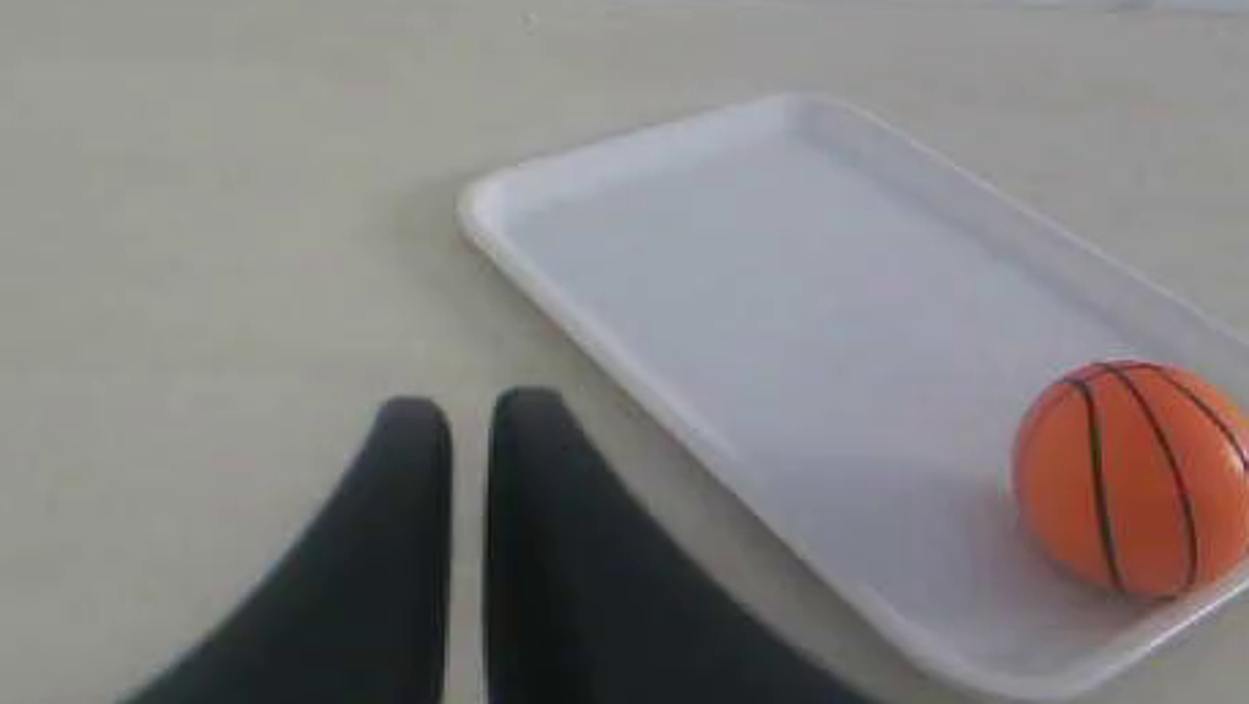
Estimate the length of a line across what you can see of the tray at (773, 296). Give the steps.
True span ≈ 27.4 cm
Edges: (516, 167), (1240, 593)
Apparent span = sqrt((1240 - 516)^2 + (593 - 167)^2) = 840 px
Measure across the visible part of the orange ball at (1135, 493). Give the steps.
True span ≈ 5.9 cm
Edges: (1112, 589), (1167, 367)
Apparent span = sqrt((1167 - 1112)^2 + (589 - 367)^2) = 229 px
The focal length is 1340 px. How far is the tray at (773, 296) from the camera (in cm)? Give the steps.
Distance from the camera = focal length * true span / apparent span = 1340 * 27.4 / 840 = 43.7 cm
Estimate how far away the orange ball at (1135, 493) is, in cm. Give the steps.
Distance from the camera = focal length * true span / apparent span = 1340 * 5.9 / 229 = 34.5 cm
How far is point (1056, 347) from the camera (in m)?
0.460
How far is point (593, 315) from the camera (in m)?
0.460
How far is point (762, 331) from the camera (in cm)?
46.1
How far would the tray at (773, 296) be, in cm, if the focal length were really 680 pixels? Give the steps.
Distance from the camera = focal length * true span / apparent span = 680 * 27.4 / 840 = 22.2 cm
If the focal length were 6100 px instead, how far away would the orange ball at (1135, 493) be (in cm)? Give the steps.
Distance from the camera = focal length * true span / apparent span = 6100 * 5.9 / 229 = 157.2 cm
